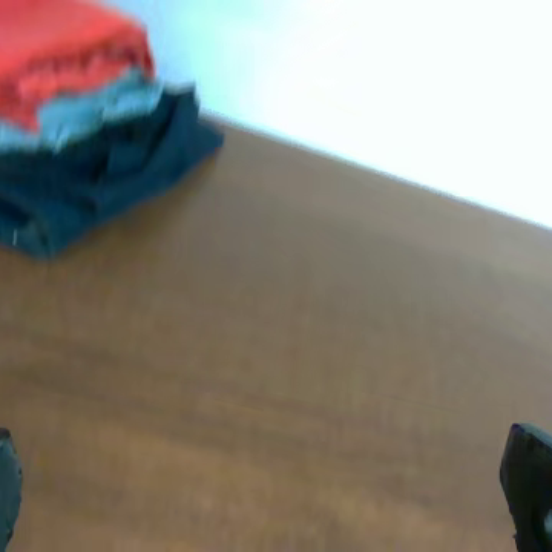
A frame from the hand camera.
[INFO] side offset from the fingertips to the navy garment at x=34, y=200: left by 14.5 cm
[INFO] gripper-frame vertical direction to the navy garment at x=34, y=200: down
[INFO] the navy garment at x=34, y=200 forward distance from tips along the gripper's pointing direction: 23.1 cm
